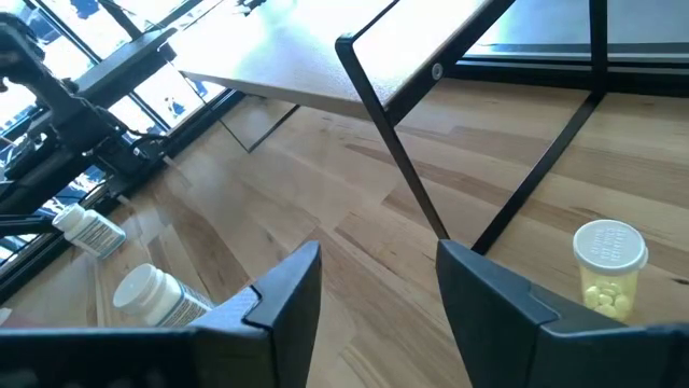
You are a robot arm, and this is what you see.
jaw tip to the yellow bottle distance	114 millimetres
